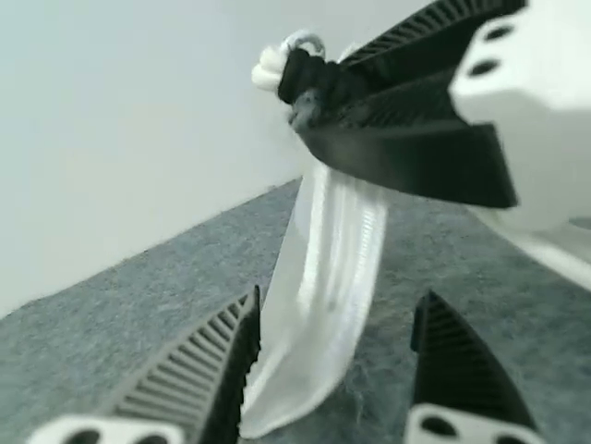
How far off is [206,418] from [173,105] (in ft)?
1.297

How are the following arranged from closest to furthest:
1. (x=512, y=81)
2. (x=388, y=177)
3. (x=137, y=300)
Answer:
(x=512, y=81) → (x=388, y=177) → (x=137, y=300)

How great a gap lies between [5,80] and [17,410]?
26.9 cm

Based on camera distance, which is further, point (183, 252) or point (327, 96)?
point (183, 252)

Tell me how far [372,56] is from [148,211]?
382mm

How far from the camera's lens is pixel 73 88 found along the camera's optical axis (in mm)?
378

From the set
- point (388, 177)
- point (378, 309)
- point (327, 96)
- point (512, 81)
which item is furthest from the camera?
point (378, 309)

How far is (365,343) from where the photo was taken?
0.266m

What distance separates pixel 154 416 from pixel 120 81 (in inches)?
15.19

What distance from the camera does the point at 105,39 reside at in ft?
1.225

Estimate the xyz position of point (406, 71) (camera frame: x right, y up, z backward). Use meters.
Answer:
(0.033, 0.045, -0.123)

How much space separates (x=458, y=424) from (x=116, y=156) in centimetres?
41.7

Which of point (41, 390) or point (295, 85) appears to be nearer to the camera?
point (295, 85)

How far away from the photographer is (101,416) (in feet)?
0.238

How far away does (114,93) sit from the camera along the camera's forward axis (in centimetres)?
39.4

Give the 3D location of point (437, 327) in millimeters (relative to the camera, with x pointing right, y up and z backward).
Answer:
(36, -26, -105)

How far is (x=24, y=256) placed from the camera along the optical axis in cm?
42.0

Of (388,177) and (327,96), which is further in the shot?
(327,96)

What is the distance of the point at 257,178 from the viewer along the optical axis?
49.8cm

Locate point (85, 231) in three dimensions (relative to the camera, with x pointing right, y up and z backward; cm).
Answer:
(-21.9, -0.6, -43.7)

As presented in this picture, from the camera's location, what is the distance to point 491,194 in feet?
0.256

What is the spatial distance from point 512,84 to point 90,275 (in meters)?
0.475

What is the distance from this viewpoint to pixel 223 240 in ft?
1.376
